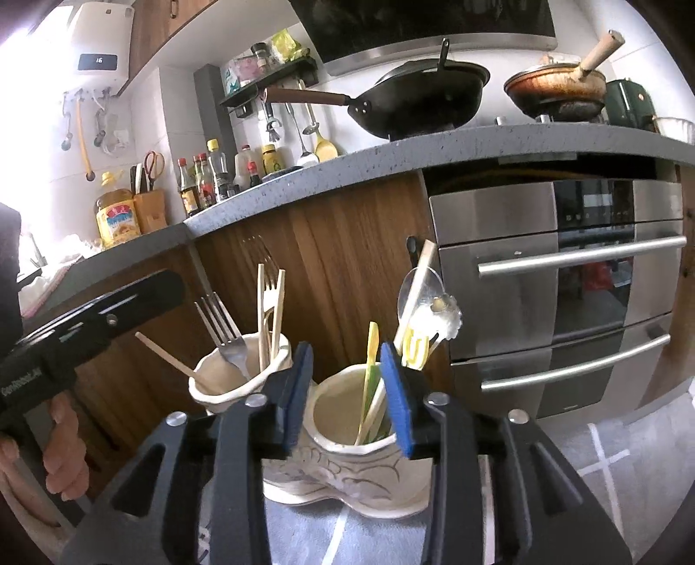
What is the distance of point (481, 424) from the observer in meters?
0.068

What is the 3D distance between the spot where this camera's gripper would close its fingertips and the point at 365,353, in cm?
37.3

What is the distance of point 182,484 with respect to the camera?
4.5cm

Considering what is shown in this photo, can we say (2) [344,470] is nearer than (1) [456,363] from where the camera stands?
Yes

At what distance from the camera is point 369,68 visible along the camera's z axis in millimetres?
731

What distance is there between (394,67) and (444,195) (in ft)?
2.443

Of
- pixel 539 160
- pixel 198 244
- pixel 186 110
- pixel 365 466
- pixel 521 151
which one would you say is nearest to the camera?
pixel 365 466

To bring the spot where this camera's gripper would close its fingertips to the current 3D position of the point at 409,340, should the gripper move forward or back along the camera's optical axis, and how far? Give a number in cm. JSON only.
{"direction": "forward", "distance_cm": 2.9}

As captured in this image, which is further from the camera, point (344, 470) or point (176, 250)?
point (176, 250)

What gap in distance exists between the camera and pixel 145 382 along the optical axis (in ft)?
1.173

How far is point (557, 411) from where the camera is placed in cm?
40.8

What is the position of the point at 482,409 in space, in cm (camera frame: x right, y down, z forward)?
(28.7, 25.7, 45.8)

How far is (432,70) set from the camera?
378mm

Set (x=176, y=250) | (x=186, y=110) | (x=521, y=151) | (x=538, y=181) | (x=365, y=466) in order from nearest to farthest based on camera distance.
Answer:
(x=365, y=466), (x=521, y=151), (x=538, y=181), (x=176, y=250), (x=186, y=110)

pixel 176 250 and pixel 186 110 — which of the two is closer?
pixel 176 250

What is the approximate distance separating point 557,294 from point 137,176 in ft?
3.935

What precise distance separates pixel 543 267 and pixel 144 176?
115.8 cm

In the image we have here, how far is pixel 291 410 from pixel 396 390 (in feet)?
0.119

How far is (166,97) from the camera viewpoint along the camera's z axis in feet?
2.218

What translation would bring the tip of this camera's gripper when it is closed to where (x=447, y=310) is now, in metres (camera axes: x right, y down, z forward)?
(0.059, -0.022, 0.019)

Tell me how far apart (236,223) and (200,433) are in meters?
0.456

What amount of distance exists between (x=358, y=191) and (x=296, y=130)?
0.698 metres

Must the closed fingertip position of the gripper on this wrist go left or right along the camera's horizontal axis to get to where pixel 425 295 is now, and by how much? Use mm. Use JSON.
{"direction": "right", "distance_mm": 51}

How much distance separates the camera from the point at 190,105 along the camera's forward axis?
801 millimetres

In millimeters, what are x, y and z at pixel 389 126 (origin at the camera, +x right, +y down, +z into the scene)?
(103, -361, 527)

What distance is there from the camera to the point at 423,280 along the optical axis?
166mm

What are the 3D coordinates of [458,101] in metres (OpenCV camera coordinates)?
(0.247, -0.398, 0.440)
